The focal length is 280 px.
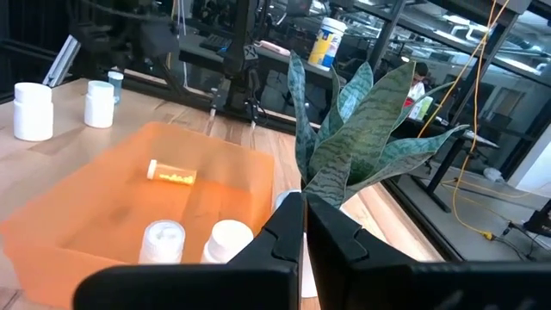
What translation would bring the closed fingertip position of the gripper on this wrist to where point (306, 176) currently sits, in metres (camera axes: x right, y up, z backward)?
(0.016, -0.002, -0.175)

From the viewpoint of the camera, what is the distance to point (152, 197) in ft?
1.17

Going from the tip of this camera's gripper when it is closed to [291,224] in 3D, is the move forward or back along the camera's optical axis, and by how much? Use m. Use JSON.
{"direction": "back", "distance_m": 0.034}

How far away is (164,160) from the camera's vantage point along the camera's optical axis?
41.8 cm

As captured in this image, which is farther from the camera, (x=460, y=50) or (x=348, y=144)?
(x=460, y=50)

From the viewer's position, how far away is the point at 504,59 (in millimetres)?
3294

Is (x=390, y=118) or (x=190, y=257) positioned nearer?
(x=390, y=118)

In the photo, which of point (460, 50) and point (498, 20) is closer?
point (498, 20)

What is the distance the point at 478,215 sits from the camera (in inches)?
106.92

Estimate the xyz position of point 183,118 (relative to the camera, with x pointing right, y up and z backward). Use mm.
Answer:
(-217, 84, -628)

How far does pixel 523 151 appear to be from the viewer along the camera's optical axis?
3.51m

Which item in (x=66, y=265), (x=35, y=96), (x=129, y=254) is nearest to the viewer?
(x=66, y=265)

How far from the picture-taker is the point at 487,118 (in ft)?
11.51

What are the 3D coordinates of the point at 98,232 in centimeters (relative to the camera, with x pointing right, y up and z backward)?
(-18.5, -7.8, -28.2)

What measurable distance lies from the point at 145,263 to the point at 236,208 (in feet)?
0.58

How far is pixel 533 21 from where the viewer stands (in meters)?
3.14

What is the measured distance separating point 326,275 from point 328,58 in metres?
1.25

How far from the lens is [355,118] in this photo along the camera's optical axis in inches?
8.64

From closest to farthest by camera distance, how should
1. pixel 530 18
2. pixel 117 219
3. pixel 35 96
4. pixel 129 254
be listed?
1. pixel 129 254
2. pixel 117 219
3. pixel 35 96
4. pixel 530 18

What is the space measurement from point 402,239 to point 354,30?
10.718 feet

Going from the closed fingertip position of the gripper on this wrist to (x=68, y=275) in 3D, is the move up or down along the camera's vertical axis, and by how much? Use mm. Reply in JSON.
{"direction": "down", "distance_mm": 65}

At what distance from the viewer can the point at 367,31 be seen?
322.7 centimetres

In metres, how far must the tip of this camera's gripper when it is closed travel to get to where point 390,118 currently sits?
0.13

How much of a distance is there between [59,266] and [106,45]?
0.38 metres

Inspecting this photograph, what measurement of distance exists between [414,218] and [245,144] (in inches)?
14.63

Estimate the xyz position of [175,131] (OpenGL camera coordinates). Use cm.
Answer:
(-15.3, 3.5, -40.5)

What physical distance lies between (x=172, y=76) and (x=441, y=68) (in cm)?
354.6
